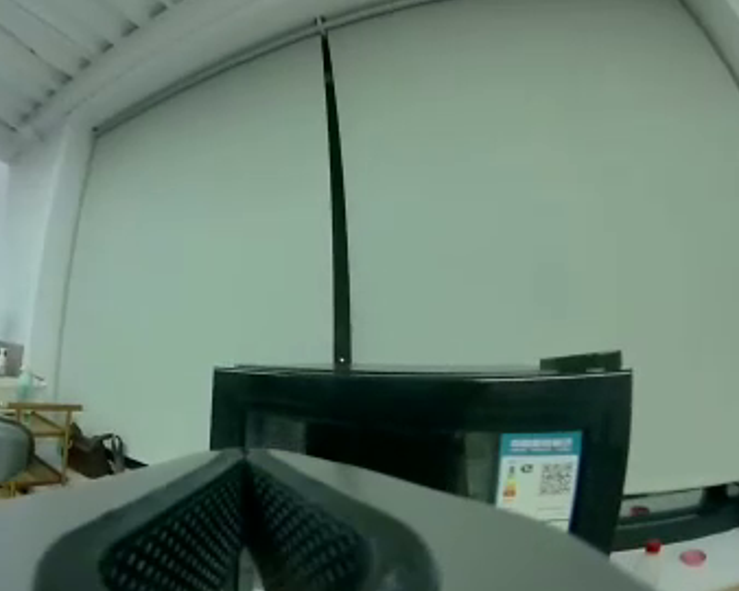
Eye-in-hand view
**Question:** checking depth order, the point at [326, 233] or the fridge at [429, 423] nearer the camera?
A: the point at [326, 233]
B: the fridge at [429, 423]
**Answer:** B

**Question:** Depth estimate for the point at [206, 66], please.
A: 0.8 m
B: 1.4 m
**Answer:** B

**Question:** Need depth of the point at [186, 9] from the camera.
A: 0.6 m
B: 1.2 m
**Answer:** B

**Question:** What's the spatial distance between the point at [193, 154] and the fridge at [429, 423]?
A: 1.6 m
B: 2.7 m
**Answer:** A

